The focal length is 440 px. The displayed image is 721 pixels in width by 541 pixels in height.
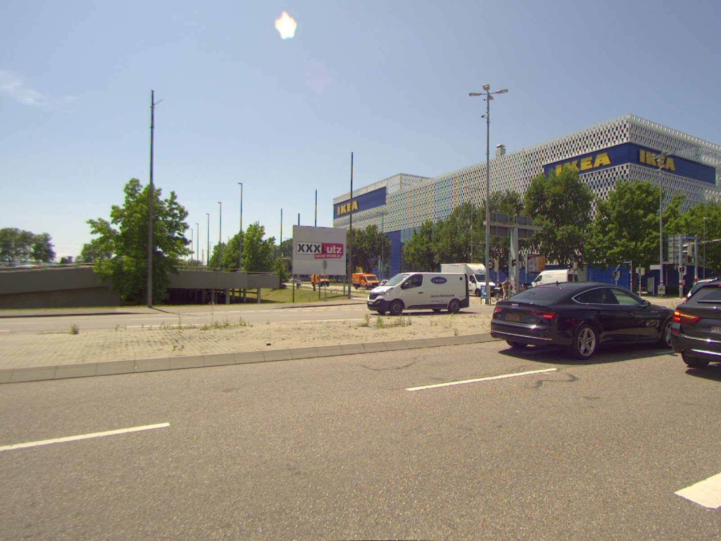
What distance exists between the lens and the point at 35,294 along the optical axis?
30.2 metres

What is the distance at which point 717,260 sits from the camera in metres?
59.5

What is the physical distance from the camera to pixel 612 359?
7488mm

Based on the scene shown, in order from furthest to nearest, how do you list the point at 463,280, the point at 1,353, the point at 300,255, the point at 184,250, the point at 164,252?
1. the point at 300,255
2. the point at 184,250
3. the point at 164,252
4. the point at 463,280
5. the point at 1,353

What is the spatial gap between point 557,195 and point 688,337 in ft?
220

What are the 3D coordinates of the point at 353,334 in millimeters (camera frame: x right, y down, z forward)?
(-126, 1317, 9525)

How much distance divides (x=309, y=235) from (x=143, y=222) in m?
15.0

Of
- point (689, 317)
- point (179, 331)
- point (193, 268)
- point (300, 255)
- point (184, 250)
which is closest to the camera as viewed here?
point (689, 317)

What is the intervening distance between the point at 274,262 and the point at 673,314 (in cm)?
5828

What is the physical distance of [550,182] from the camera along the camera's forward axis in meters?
69.0

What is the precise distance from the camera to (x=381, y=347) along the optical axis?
8.94 meters

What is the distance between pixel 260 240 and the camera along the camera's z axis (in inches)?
2994

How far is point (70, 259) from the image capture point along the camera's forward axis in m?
30.3

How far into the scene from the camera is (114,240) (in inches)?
1103

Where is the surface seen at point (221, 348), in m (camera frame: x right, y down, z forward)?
(-2.42, 1.30, 7.86)

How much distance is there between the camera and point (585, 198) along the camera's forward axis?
220ft

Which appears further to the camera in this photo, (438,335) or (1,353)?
(438,335)

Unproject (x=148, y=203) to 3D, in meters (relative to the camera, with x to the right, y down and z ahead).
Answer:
(-11.67, -3.57, 25.20)

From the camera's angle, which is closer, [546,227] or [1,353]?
[1,353]

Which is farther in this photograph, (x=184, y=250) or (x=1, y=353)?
(x=184, y=250)

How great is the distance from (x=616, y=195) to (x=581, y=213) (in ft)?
28.7

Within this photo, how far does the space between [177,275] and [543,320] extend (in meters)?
30.4

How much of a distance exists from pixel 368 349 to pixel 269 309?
13527 mm
